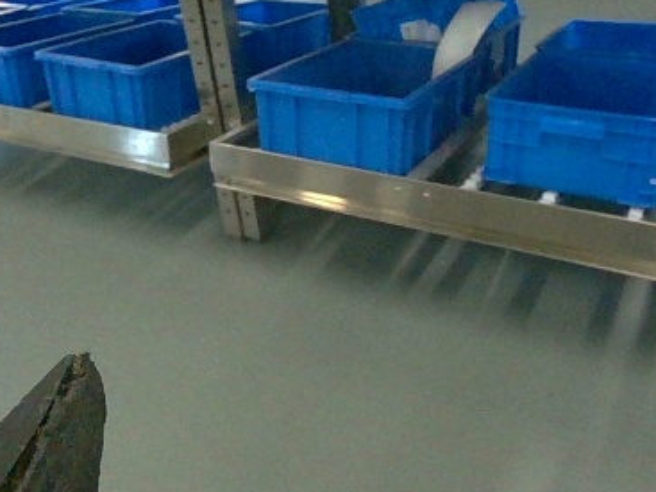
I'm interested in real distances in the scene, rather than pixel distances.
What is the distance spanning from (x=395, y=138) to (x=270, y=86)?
27.1 cm

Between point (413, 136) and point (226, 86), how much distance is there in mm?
490

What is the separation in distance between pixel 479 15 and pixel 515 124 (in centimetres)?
45.9

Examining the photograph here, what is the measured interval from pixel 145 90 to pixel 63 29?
841 millimetres

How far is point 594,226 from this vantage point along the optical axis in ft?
4.04

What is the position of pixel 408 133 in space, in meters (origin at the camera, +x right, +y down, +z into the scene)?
(0.151, -0.213, 1.349)

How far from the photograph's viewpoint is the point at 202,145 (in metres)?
1.72

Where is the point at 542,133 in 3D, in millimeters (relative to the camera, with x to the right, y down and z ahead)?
(388, -205, 1301)

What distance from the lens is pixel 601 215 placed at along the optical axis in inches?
47.96

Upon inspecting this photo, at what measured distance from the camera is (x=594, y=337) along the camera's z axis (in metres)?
1.52

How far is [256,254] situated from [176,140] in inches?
15.33

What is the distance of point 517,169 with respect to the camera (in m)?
1.36

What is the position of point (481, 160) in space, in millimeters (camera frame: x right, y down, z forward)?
(331, -186, 1552)

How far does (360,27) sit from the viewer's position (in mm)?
1868

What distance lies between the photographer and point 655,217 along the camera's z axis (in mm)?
1438

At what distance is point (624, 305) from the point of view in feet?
5.25

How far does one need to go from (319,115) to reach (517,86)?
431 millimetres

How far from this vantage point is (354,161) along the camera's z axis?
55.72 inches
